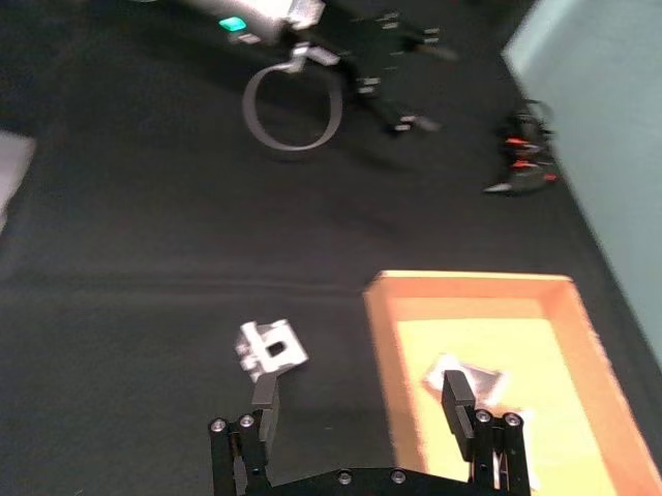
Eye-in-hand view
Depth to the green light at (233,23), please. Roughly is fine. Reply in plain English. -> 315 mm or so.
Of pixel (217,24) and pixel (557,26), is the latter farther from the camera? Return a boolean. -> True
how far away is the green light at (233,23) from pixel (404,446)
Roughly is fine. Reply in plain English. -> Close to 339 mm.
